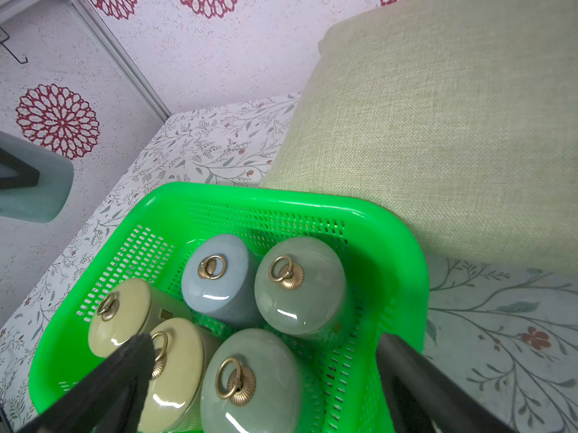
Looking from the camera, how much further away is the surface at <170, 229> than the surface at <493, 390>? Measure in cm. Return JSON. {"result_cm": 17.4}
Looking from the camera, how much further away is the surface at <24, 284> than the surface at <438, 339>? Measure in cm. Return JSON. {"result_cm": 30.2}
Looking from the camera, how much further away is the surface at <510, 314> than the surface at <526, 207>? Measure in cm. Return JSON. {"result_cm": 5.3}
Depth estimate for the surface at <417, 153>, please. Measure in cm. Return JSON. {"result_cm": 20.4}
How much is the distance from the grey-green tea canister at <33, 195> to the bright green basket at <258, 195>? Measure in cm. Return JSON. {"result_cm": 21.6}
